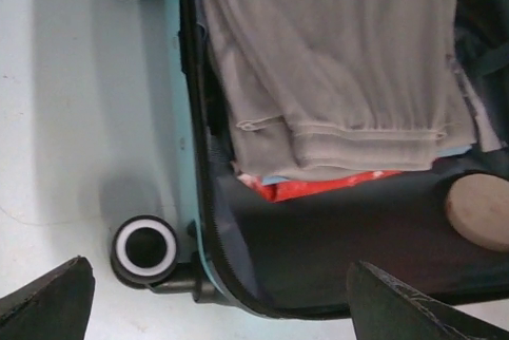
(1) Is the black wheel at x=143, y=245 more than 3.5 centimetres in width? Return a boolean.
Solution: true
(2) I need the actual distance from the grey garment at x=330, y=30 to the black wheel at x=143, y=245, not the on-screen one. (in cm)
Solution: 24.6 centimetres
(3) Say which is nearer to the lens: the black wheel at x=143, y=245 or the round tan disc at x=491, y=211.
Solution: the black wheel
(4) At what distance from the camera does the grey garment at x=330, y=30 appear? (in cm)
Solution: 39.6 centimetres
